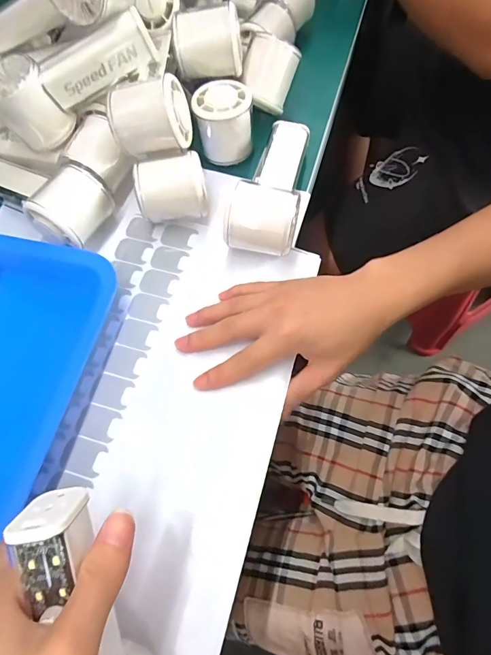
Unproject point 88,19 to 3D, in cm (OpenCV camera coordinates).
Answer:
(-13.4, -26.2, 33.4)

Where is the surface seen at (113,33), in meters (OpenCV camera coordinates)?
(-0.112, -0.249, 0.332)

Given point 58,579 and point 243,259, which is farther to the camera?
point 243,259

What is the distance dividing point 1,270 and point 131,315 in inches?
5.12

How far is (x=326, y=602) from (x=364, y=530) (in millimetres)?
81

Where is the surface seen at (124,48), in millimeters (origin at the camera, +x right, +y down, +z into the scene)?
(-104, -240, 337)

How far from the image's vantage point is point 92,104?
37.6 cm

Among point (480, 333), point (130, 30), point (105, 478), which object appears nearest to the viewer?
point (105, 478)

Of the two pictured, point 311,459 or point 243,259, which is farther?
point 311,459

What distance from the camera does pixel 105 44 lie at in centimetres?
33.4

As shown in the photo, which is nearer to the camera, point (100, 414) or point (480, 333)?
point (100, 414)

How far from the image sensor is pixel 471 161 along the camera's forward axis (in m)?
0.584

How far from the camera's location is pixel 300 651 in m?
0.416

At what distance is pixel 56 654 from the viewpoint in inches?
5.98

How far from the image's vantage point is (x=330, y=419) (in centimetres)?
46.8

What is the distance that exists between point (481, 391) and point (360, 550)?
213mm

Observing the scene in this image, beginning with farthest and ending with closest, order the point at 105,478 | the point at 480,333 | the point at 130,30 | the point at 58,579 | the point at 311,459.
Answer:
1. the point at 480,333
2. the point at 311,459
3. the point at 130,30
4. the point at 105,478
5. the point at 58,579

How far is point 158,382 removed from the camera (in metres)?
0.320

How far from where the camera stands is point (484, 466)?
359 mm

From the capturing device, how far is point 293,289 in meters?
0.312

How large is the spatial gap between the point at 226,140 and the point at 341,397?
0.317 m

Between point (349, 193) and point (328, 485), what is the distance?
17.82 inches

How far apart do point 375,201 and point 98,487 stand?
0.555 m
